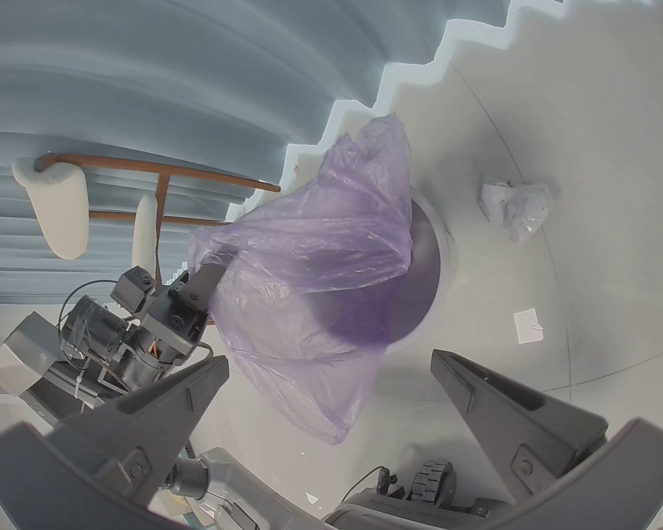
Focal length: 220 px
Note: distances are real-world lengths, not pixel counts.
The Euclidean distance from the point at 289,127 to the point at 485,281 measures 58.2 cm.
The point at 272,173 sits 68.5 cm from the camera.
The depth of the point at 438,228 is 20.5 cm.
